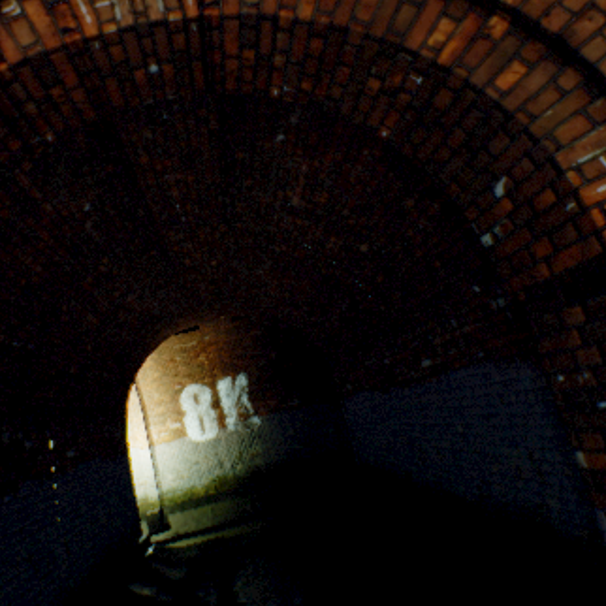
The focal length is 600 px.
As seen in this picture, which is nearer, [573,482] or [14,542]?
[573,482]

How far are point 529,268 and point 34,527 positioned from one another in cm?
568

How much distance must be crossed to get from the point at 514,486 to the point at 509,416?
73cm

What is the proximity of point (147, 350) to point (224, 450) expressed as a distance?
17.0 ft

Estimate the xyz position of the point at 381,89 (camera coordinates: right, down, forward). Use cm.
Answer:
(38, -108, 299)

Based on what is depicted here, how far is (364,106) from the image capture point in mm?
3193

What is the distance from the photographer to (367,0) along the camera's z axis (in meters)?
2.66

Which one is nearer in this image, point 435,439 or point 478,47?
point 478,47

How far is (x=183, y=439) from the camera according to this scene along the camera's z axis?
663 inches

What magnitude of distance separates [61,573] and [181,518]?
9.60 m

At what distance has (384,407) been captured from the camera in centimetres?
963

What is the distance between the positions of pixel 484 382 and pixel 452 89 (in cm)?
356

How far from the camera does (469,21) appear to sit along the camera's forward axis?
8.55 feet

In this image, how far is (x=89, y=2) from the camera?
2594 millimetres

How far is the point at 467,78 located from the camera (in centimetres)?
260

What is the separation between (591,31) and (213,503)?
15859 millimetres

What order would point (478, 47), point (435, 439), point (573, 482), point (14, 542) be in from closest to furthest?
point (478, 47), point (573, 482), point (14, 542), point (435, 439)

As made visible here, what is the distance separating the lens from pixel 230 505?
16.3 metres

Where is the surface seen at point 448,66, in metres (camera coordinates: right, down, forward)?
(0.63, -1.04, 2.61)

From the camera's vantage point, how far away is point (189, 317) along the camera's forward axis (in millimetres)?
13302

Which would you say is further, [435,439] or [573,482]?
[435,439]

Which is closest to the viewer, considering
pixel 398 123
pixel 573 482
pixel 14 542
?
pixel 398 123

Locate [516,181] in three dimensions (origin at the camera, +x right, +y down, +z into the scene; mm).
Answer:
(970, -570, 2820)
